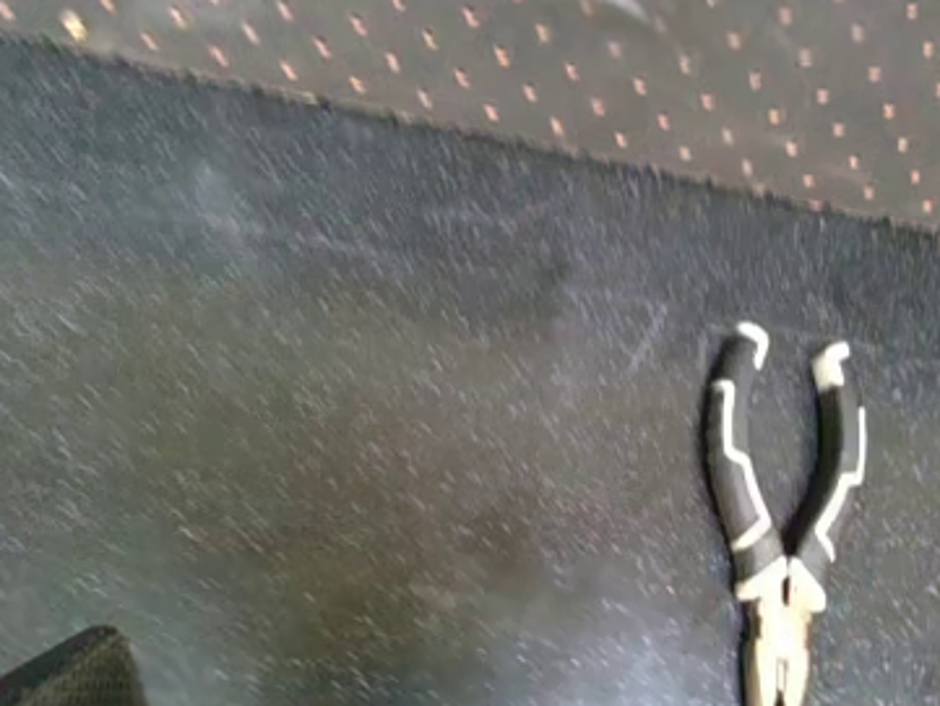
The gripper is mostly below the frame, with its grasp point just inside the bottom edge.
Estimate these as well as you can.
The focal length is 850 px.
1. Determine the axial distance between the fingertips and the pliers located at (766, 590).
It's 16.1 cm.
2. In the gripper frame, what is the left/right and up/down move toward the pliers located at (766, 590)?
The gripper should go 7.2 cm to the right and 12.5 cm down.
